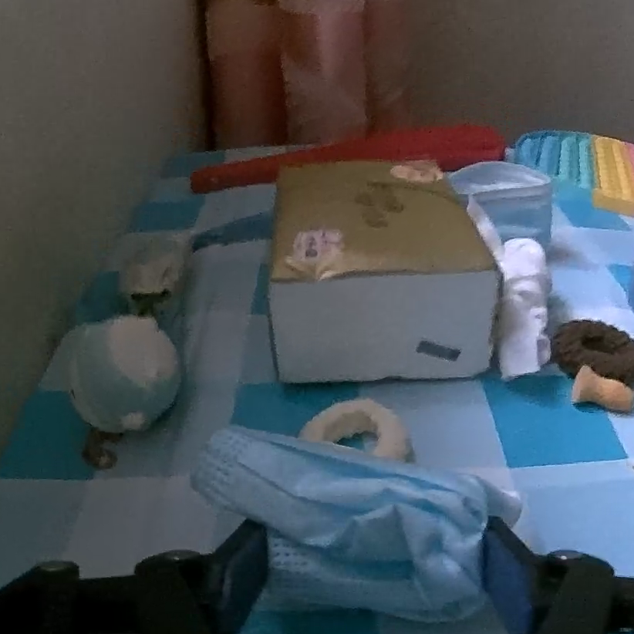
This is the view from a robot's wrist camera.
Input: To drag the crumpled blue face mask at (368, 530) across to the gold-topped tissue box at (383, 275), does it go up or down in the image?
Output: up
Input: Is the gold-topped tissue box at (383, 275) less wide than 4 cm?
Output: no
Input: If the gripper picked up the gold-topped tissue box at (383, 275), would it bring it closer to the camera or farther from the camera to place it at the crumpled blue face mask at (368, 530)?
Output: closer
